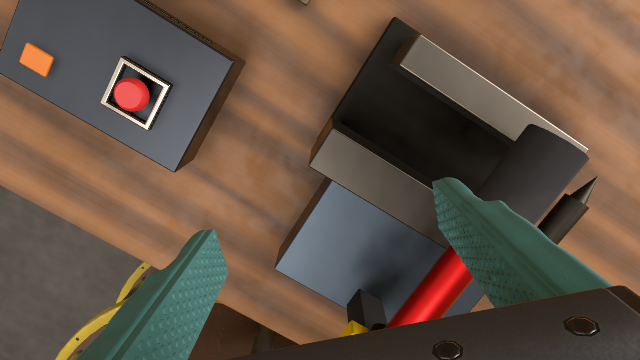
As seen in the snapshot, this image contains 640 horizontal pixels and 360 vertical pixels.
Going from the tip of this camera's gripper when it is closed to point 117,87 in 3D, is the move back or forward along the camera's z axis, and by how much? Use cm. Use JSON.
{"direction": "forward", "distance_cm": 15.1}

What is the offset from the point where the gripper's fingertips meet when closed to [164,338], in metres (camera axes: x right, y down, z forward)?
(-0.051, 0.026, -0.061)

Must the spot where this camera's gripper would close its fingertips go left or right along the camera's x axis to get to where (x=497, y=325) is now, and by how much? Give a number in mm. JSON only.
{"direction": "right", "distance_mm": 26}

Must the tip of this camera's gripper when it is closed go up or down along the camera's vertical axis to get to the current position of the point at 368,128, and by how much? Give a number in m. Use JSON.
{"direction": "up", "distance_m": 0.074}

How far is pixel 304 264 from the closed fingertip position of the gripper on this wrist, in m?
0.231

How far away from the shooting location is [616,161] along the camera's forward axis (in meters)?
0.421

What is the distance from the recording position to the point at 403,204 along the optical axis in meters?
0.349

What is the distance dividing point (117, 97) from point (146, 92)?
0.024m

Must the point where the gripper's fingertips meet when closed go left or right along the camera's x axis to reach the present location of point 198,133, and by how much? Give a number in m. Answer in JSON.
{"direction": "left", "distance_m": 0.117}

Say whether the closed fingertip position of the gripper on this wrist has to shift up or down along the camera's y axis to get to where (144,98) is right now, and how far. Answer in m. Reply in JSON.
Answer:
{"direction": "up", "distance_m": 0.092}

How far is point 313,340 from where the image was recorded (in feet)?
1.605

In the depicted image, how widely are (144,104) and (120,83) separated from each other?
0.080 feet

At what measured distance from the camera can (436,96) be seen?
0.379 metres

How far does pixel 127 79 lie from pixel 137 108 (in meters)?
0.025

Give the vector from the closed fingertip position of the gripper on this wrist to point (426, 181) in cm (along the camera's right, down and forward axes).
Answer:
(9.6, -2.1, 18.6)

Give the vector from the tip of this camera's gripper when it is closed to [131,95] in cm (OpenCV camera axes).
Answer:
(-16.2, -9.4, 15.2)

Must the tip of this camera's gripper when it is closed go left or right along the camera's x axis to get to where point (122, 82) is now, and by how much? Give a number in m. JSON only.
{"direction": "left", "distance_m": 0.169}

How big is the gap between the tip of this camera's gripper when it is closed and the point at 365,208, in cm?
20.7

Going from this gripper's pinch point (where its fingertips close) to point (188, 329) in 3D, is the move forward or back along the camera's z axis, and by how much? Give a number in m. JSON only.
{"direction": "back", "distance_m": 0.046}

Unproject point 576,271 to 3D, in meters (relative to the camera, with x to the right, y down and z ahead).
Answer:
(0.059, 0.021, 0.092)
